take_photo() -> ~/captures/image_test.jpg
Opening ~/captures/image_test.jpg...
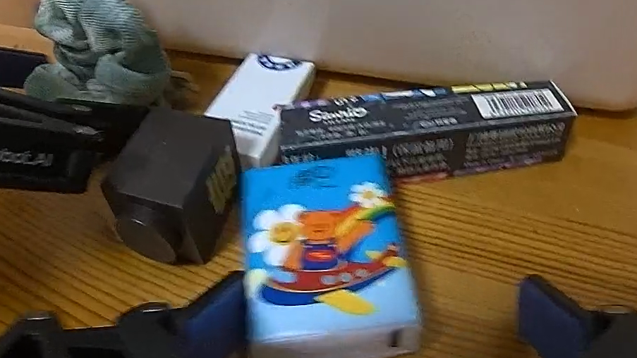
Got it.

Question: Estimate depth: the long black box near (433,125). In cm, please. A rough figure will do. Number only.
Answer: 19

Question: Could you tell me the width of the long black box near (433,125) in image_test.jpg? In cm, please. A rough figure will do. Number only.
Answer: 3

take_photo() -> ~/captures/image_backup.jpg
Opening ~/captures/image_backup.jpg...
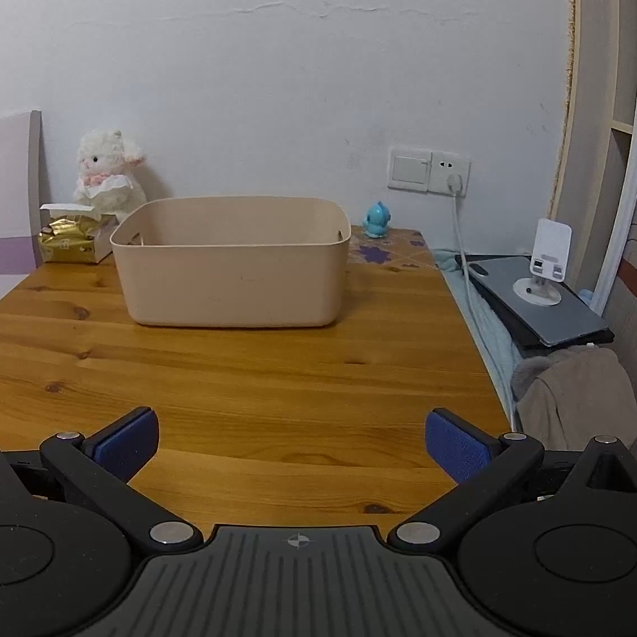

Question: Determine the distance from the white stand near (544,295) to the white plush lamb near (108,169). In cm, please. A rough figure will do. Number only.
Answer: 89

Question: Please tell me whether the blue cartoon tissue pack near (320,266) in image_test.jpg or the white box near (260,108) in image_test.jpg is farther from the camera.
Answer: white box

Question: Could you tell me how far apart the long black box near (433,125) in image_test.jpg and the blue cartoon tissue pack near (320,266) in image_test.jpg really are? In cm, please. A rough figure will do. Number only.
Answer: 7

